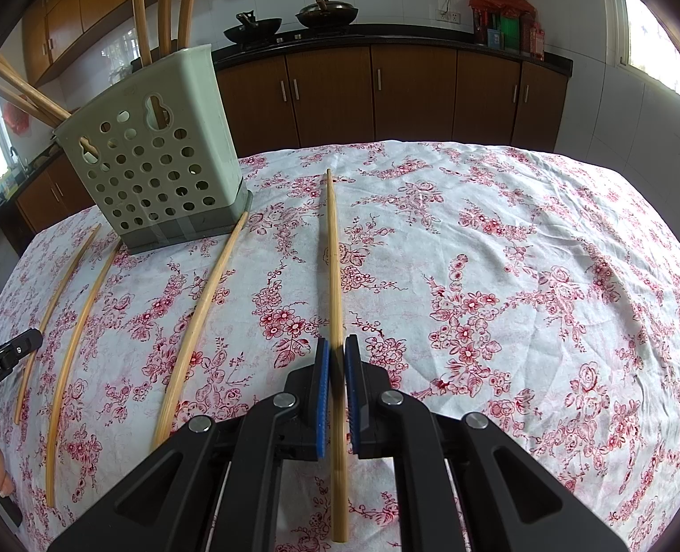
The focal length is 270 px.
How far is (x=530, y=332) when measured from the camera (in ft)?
0.41

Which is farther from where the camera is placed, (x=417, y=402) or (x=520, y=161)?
(x=520, y=161)

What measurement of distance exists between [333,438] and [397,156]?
0.26 metres

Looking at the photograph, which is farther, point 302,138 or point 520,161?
point 302,138

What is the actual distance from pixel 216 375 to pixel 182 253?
11.4cm

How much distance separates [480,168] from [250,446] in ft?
0.98

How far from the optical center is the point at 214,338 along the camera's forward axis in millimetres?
140

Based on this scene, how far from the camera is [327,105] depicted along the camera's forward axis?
1106 mm

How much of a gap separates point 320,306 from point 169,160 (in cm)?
14.2

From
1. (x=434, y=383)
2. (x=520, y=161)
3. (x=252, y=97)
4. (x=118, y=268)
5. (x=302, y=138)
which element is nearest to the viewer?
(x=434, y=383)

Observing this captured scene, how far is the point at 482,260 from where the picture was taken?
6.41 inches

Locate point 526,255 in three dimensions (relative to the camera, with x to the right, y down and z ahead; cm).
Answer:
(13.3, -1.5, 16.3)

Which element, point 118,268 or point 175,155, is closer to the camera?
point 175,155

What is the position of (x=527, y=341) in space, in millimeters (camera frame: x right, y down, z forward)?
(102, 35, 121)

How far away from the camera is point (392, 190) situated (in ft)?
0.73

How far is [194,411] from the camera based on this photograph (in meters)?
0.11

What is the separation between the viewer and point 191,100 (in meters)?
0.12

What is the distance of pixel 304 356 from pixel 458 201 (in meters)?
0.17

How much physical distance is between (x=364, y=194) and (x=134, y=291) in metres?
0.20

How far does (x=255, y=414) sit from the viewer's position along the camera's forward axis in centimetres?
6.7

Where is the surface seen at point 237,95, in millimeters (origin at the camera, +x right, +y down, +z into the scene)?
(-480, -851, 1019)

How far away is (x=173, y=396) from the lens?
0.11 m

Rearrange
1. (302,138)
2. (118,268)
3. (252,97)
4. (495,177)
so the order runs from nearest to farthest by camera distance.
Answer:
(118,268)
(495,177)
(252,97)
(302,138)
